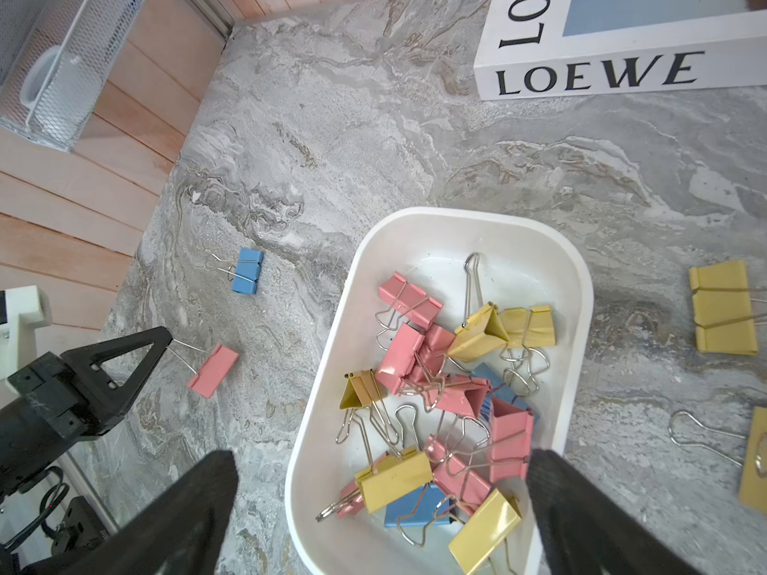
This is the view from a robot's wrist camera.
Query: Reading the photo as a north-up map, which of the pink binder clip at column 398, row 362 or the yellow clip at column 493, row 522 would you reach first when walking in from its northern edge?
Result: the pink binder clip
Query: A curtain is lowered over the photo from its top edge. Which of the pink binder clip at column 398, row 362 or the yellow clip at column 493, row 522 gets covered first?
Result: the pink binder clip
